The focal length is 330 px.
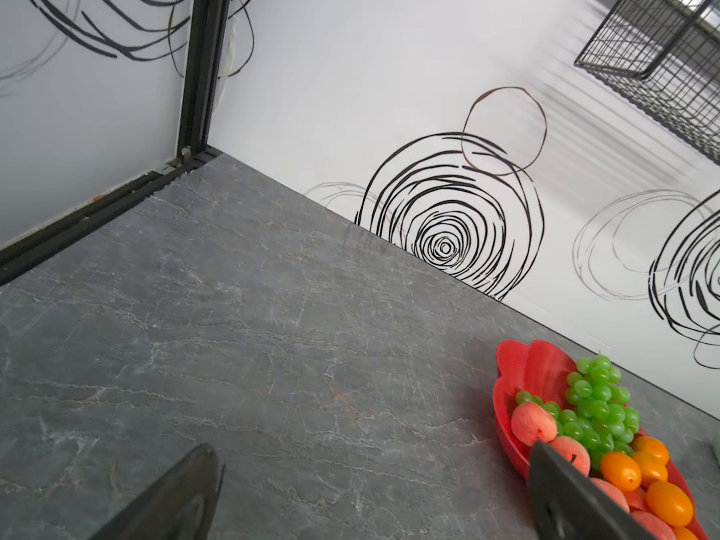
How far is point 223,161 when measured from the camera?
488 millimetres

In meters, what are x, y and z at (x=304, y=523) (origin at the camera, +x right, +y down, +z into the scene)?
(-0.037, 0.160, 0.228)

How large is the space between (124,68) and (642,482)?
0.68 metres

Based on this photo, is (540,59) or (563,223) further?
(563,223)

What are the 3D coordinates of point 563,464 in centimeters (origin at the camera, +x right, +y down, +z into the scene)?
(4.9, 4.4, 7.9)

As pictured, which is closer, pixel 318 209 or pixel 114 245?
pixel 114 245

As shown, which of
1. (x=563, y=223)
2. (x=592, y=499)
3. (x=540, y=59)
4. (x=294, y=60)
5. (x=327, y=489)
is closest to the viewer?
(x=592, y=499)

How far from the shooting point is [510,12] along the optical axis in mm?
411

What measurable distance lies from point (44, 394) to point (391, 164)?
0.46 meters

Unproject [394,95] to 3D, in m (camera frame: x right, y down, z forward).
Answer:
(0.051, -0.237, 0.480)

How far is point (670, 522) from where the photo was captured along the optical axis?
31.2 cm

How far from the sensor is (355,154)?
0.53m

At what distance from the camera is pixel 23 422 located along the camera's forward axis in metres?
0.20

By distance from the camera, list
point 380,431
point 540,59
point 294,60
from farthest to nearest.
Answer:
point 294,60 > point 540,59 > point 380,431

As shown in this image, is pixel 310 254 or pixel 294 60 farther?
pixel 294 60

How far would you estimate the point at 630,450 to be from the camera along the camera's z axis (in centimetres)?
36.3

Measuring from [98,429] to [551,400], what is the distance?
45.6 centimetres

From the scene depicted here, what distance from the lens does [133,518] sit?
0.07 metres

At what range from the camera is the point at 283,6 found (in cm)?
44.9

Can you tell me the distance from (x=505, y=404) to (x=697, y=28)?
45.7 centimetres

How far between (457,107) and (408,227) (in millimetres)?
190

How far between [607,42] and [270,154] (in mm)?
480

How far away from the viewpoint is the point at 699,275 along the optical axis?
532 mm
